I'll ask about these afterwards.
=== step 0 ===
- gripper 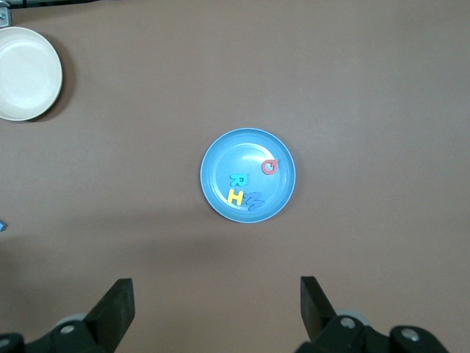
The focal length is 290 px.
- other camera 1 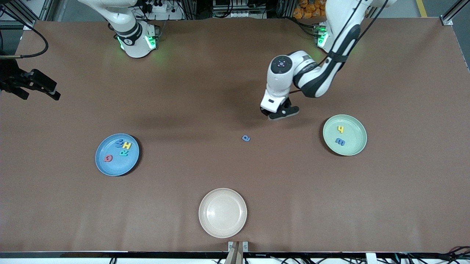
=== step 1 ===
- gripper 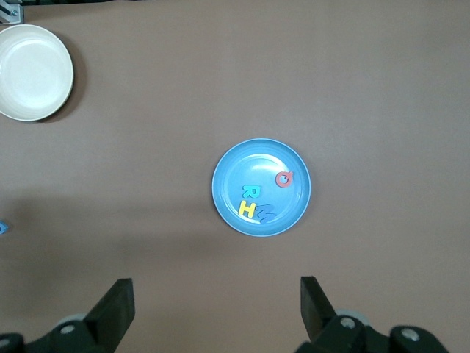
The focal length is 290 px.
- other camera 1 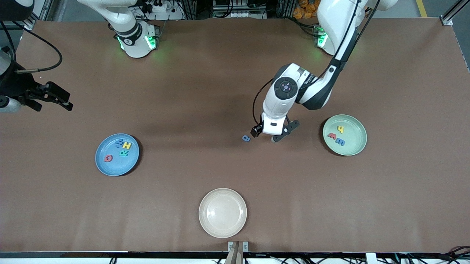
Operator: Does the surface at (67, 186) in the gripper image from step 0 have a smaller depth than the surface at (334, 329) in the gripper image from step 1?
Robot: nope
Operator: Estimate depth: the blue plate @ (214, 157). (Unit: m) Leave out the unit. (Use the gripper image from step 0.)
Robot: 0.603
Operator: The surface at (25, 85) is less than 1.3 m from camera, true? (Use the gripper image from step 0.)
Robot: yep
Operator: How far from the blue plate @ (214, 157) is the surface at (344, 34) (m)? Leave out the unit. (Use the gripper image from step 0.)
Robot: 0.377
